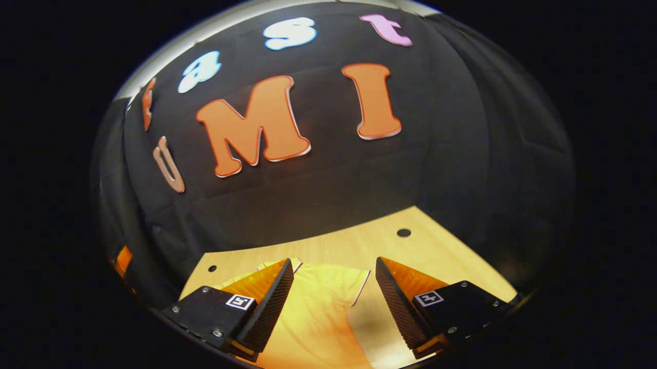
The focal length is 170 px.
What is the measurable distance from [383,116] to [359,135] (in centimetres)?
11.4

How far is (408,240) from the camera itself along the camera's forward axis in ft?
1.636

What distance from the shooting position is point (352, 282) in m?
0.392

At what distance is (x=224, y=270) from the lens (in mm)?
521

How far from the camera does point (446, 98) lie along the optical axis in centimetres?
43.0

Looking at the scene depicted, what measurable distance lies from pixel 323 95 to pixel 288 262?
0.487 metres

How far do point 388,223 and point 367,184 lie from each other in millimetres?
213

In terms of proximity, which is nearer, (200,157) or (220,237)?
(200,157)

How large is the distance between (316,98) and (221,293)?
523mm

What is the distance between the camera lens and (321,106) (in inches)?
17.23

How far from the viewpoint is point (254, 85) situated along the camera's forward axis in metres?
0.376

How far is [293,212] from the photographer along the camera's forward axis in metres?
0.603

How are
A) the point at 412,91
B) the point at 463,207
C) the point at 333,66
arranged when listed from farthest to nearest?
the point at 463,207 > the point at 412,91 > the point at 333,66

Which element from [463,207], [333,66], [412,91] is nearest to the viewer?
[333,66]

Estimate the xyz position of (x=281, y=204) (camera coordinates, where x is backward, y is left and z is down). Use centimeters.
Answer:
(-57.9, 17.6, 6.6)

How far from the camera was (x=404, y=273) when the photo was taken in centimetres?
10.3

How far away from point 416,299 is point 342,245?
0.542 metres

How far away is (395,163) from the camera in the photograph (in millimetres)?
552

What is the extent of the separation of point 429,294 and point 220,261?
33.22 inches

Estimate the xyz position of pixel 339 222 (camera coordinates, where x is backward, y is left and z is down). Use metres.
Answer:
(-0.650, -0.041, 0.153)

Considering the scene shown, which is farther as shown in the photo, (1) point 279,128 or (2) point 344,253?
(2) point 344,253

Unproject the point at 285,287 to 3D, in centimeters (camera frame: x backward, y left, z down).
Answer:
(-11.3, 3.7, 9.5)

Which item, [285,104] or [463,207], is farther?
[463,207]
